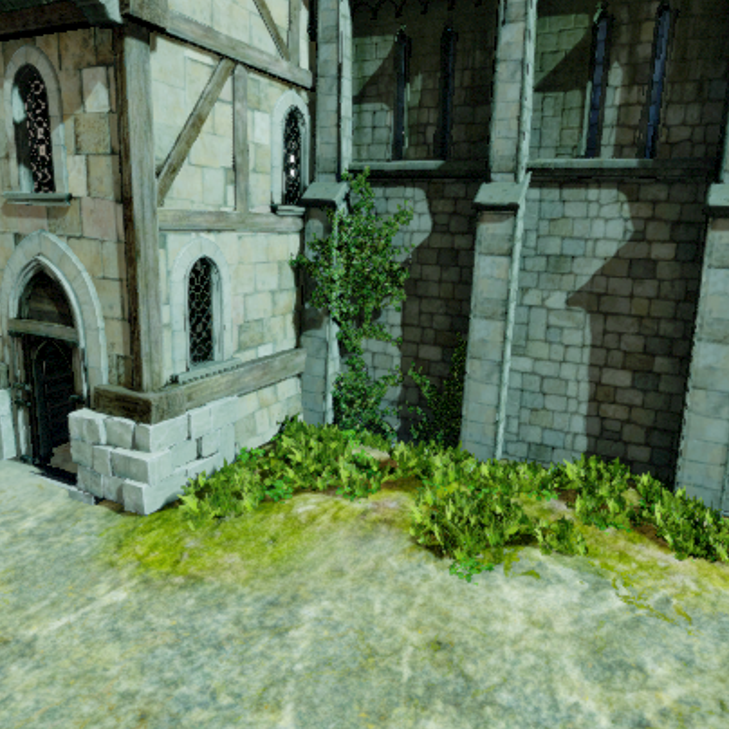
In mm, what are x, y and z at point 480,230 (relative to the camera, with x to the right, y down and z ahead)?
(2122, -2435, 10132)

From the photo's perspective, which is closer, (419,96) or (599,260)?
(599,260)

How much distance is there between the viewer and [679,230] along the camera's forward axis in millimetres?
9050

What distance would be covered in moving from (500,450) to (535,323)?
249cm

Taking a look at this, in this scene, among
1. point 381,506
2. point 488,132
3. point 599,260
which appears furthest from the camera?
point 488,132

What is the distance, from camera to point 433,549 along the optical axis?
314 inches

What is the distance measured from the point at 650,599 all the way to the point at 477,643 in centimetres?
218

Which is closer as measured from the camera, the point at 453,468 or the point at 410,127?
the point at 453,468

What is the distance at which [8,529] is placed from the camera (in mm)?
9082

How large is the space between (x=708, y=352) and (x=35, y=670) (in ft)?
31.5

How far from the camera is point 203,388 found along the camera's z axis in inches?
388

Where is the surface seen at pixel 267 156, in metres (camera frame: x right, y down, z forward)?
(-1.77, -3.94, 10.84)

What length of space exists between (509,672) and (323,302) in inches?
305

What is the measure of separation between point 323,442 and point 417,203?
197 inches

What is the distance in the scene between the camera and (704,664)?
580cm

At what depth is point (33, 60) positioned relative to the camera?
8.91 m

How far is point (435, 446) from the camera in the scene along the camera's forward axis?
10.7m

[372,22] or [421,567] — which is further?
[372,22]

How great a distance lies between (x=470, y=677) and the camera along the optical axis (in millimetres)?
6105

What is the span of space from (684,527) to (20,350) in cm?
1090

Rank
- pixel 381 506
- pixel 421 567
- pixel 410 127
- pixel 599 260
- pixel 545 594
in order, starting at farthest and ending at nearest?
1. pixel 410 127
2. pixel 599 260
3. pixel 381 506
4. pixel 421 567
5. pixel 545 594

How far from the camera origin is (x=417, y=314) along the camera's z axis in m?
11.5

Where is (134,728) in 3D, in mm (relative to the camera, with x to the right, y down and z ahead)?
(-2079, 3319, 5656)
